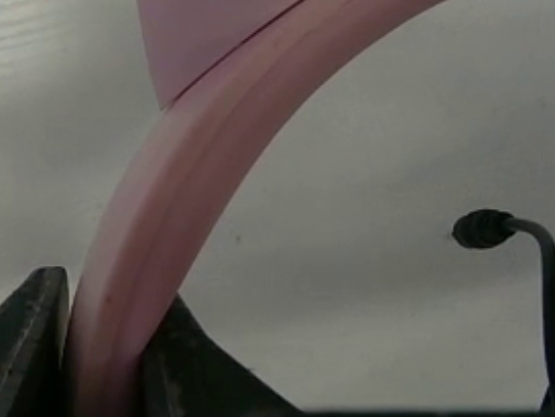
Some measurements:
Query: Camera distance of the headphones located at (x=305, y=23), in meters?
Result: 0.105
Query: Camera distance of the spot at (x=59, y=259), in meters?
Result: 0.275
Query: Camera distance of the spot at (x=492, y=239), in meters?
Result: 0.330
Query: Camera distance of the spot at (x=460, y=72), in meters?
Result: 0.313
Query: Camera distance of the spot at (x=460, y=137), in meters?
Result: 0.318
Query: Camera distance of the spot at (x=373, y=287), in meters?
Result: 0.317
